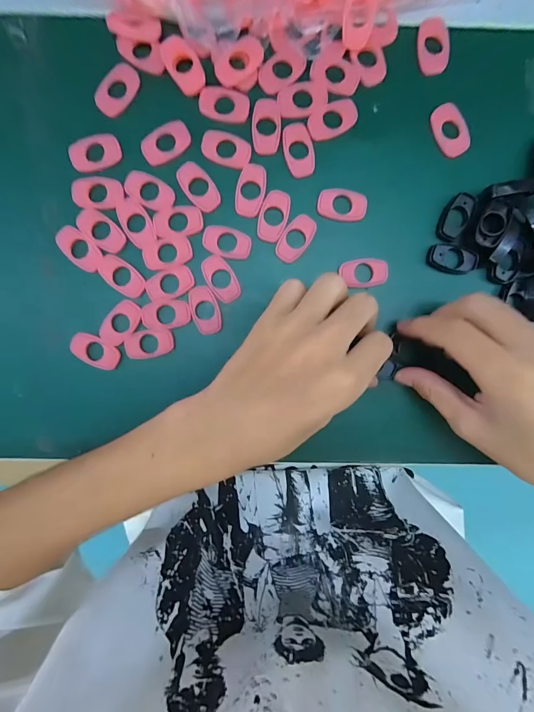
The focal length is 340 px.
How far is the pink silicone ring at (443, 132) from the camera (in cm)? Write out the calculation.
Edges: (439, 105), (462, 155)
Actual size ≈ 3.6 cm
Size in pixels = √((462 - 439)² + (155 - 105)²) = 55 px
Distance from the camera = focal length · actual size / size in pixels = 340 · 3.6 / 55 = 22.3 cm
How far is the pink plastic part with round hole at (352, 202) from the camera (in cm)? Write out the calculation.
Edges: (317, 201), (367, 209)
Actual size ≈ 3.4 cm
Size in pixels = √((367 - 317)² + (209 - 201)²) = 51 px
Distance from the camera = focal length · actual size / size in pixels = 340 · 3.4 / 51 = 22.7 cm
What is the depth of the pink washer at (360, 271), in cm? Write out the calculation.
Edges: (338, 272), (388, 272)
Actual size ≈ 3.4 cm
Size in pixels = 388 - 338 = 50 px
Distance from the camera = focal length · actual size / size in pixels = 340 · 3.4 / 50 = 23.1 cm
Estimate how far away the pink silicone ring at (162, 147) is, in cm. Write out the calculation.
Edges: (143, 157), (188, 130)
Actual size ≈ 3.4 cm
Size in pixels = √((188 - 143)² + (157 - 130)²) = 52 px
Distance from the camera = focal length · actual size / size in pixels = 340 · 3.4 / 52 = 22.2 cm
